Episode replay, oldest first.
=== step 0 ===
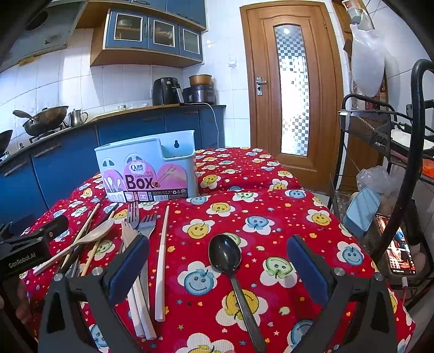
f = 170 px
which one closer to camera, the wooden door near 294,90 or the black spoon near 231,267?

the black spoon

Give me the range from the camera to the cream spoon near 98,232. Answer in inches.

around 6.9 inches

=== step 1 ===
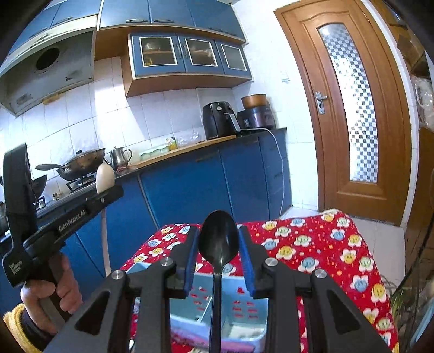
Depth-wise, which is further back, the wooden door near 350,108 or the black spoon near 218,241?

the wooden door

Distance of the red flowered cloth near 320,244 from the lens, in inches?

around 11.2 inches

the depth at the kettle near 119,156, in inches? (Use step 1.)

around 36.9 inches

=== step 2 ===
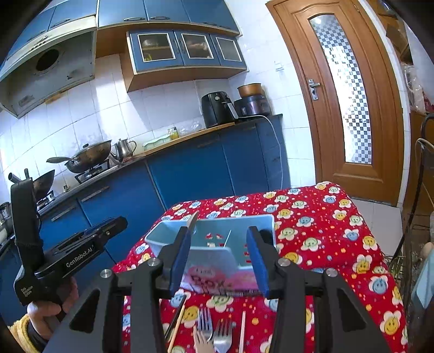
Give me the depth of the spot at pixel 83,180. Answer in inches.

around 28.5 inches

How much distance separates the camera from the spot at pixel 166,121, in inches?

around 49.0 inches

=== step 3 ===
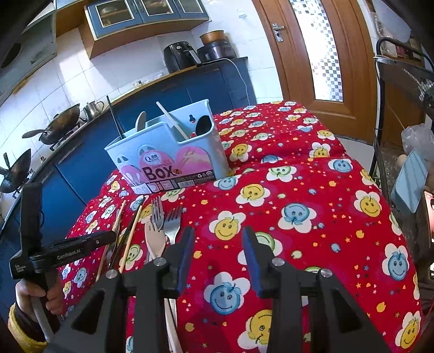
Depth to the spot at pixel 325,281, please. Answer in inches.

around 2.3 inches

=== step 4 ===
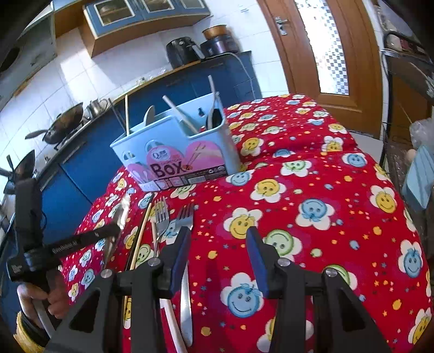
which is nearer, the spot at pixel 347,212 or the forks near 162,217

the spot at pixel 347,212

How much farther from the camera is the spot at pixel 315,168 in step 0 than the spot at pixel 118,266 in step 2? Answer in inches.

38.7 inches

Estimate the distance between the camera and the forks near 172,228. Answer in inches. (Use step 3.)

around 7.5 inches

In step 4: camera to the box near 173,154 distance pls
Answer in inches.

around 8.6 inches

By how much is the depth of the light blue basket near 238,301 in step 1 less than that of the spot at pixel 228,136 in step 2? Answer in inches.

33.4 inches

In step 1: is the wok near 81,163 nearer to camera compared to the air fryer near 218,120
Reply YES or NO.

YES

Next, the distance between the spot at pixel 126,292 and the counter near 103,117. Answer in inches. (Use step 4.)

around 31.8 inches

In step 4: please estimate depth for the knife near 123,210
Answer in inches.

around 8.8 inches

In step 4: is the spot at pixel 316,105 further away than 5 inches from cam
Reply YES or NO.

YES

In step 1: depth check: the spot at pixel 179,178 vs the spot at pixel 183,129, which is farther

the spot at pixel 183,129

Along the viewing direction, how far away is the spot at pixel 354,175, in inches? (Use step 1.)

around 38.6 inches

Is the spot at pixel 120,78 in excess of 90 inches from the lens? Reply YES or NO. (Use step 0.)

NO

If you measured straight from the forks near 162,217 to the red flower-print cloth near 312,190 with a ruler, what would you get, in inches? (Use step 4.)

around 7.4 inches

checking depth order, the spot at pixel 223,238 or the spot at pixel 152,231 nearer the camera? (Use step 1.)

the spot at pixel 223,238

